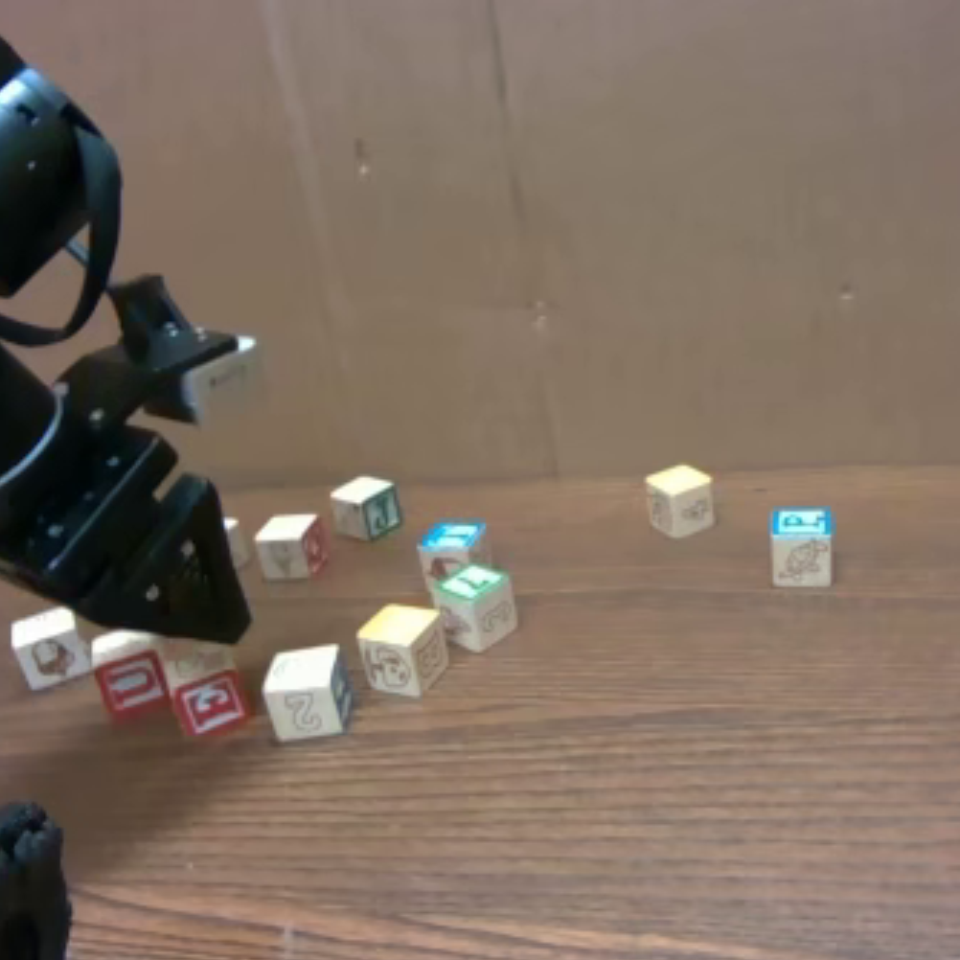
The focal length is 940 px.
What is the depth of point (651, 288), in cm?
59.0
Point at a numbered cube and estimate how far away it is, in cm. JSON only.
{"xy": [308, 694], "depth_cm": 41.1}
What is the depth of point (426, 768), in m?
0.394
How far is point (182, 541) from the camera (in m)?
0.355
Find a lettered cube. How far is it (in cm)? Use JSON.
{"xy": [475, 593], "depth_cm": 46.2}
